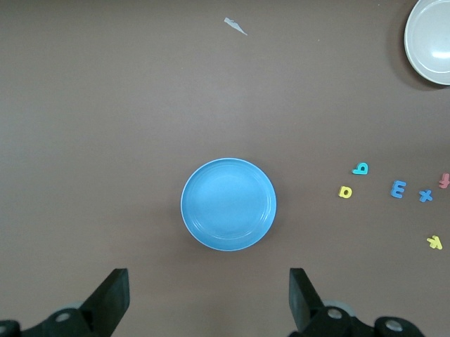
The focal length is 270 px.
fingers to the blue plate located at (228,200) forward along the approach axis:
0.414 metres.
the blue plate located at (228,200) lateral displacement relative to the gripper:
Right: 0.013 metres.
